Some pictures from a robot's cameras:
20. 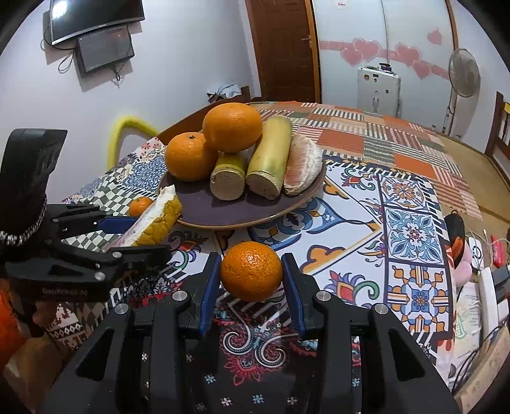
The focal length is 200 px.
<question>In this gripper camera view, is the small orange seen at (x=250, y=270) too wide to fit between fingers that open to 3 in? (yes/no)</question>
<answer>No.</answer>
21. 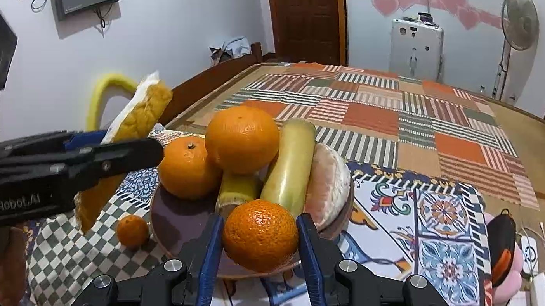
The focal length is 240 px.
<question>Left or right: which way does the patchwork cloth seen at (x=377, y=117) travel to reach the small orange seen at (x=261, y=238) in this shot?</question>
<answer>Left.</answer>
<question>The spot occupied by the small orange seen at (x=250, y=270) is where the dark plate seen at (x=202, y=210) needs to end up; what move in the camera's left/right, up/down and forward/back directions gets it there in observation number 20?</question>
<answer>1.8 in right, 1.2 in down and 3.6 in back.</answer>
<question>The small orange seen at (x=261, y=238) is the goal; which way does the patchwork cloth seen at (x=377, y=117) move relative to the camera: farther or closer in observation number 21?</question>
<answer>Closer.</answer>
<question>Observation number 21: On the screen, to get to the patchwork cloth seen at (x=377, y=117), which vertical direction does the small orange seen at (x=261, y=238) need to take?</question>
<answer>Up.</answer>
